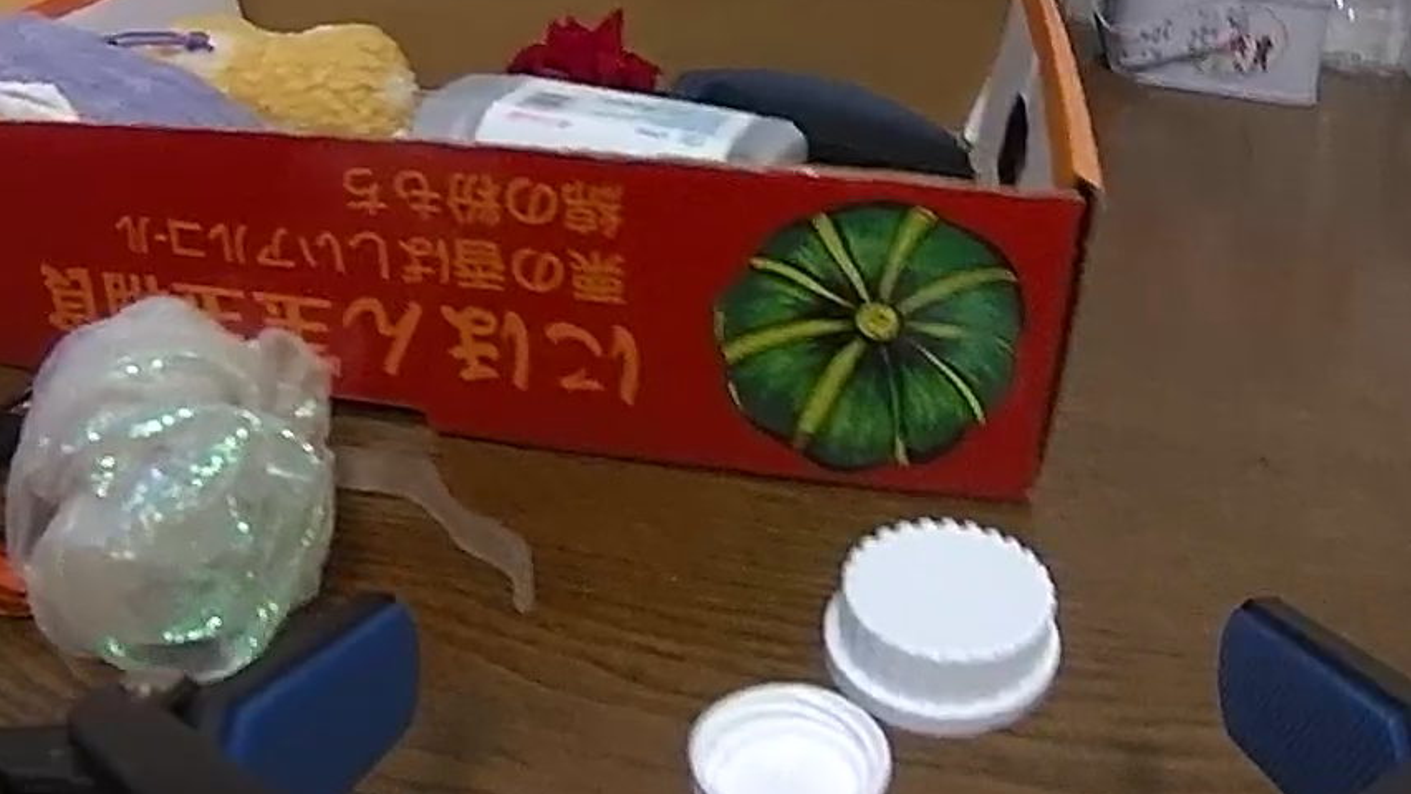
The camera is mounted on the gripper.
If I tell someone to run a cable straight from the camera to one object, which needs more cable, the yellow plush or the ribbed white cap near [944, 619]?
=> The yellow plush
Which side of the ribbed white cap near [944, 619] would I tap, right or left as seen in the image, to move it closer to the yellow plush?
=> Right
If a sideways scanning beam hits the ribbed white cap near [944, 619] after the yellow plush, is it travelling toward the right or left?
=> Right
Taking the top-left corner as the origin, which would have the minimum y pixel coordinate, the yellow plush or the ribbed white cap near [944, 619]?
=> The yellow plush
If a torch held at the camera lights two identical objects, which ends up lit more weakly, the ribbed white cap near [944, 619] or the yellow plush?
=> The yellow plush
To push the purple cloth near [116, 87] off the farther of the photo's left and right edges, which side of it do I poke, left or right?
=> Left
